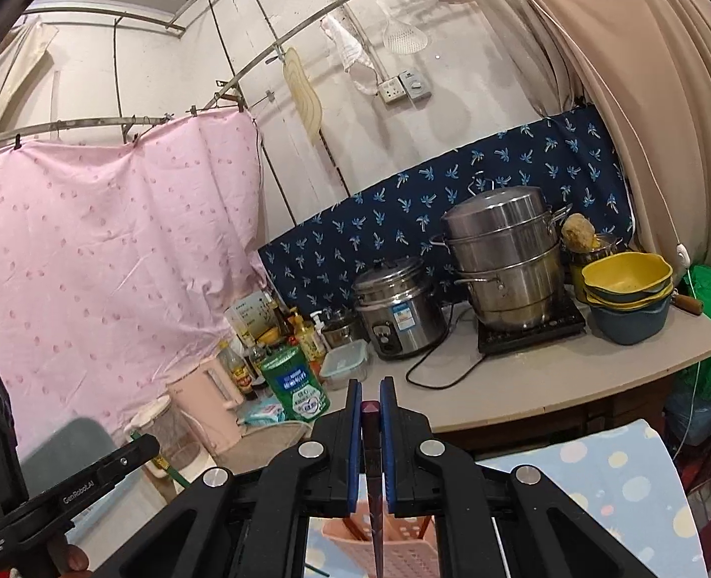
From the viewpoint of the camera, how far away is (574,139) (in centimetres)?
71.1

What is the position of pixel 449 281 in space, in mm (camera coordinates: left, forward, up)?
(-341, 1093, 30)

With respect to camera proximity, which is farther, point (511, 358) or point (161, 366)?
point (161, 366)

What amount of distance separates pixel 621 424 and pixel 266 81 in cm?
182.9

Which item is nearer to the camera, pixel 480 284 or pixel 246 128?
pixel 480 284

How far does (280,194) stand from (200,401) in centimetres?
95.5

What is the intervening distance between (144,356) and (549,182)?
140.1cm

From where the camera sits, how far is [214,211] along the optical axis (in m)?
1.104

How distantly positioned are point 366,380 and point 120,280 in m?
0.828

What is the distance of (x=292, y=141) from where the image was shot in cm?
123.3

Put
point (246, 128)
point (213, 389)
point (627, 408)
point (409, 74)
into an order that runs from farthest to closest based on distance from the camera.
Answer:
point (246, 128), point (409, 74), point (213, 389), point (627, 408)

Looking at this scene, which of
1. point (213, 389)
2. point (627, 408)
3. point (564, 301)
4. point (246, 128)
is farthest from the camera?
point (246, 128)

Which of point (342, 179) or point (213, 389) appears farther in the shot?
point (342, 179)

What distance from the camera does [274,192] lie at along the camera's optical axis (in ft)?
4.407

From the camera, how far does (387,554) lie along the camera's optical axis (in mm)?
256

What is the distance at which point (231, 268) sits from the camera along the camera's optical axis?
1196 mm

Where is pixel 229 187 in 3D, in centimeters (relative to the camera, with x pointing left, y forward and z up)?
(53.1, 118.1, 43.5)

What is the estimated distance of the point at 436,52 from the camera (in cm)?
90.8

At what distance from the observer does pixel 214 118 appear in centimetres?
108.2

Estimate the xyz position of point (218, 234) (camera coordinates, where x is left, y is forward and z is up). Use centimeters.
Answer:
(54.0, 112.3, 22.0)

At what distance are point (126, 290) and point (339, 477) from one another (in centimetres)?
98.0

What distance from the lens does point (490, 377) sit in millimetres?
642

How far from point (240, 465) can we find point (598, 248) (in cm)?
110.1
